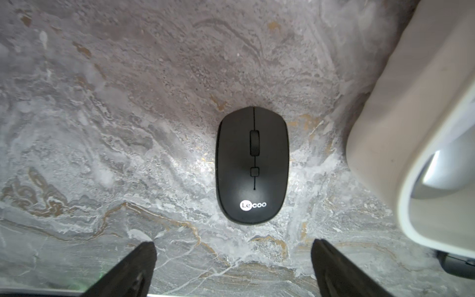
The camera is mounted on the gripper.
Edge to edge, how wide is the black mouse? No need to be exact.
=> 5 centimetres
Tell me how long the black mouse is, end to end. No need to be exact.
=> 9 centimetres
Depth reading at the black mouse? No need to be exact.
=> 12 centimetres
